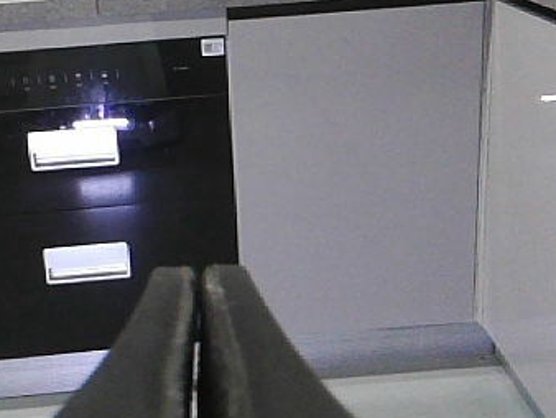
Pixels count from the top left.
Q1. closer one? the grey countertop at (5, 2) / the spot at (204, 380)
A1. It's the spot at (204, 380).

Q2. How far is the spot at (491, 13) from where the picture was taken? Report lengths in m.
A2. About 1.457 metres from the camera.

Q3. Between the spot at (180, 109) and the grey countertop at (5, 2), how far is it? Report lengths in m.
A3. My estimate is 0.361 metres.

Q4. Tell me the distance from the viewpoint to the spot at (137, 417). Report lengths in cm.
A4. That's 7.9 centimetres.

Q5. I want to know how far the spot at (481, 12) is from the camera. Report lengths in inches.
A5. About 58.0 inches from the camera.

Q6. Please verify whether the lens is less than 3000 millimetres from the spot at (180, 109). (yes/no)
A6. yes

